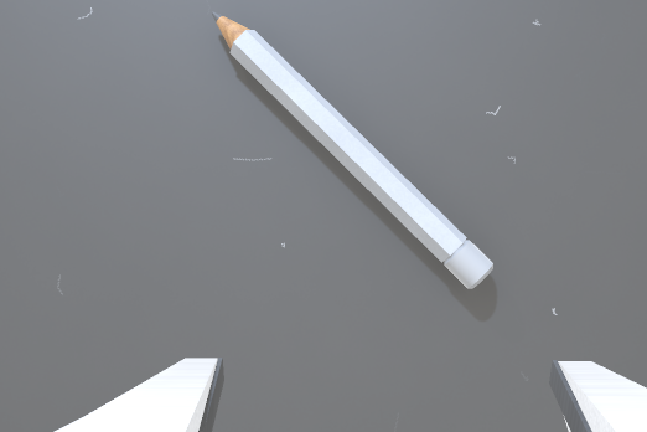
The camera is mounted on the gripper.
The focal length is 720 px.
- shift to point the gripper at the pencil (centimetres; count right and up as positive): (-0.4, +1.6)
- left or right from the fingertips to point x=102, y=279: left
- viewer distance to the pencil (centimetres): 21.4
